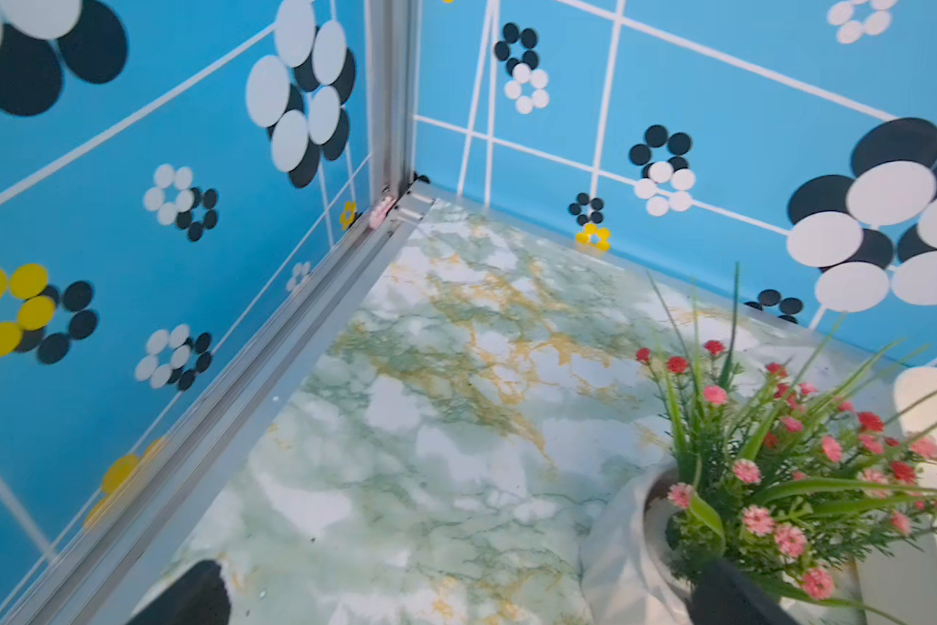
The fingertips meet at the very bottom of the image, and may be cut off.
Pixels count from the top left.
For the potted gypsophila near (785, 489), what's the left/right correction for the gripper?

13.5 cm to the right, more or less.

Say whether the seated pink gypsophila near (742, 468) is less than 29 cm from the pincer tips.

Yes

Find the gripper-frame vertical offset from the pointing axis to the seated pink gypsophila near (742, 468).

Shift 5.1 cm down.

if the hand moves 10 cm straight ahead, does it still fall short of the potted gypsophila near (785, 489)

No

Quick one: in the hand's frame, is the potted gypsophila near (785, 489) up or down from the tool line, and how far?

Move the gripper 6.0 cm down.

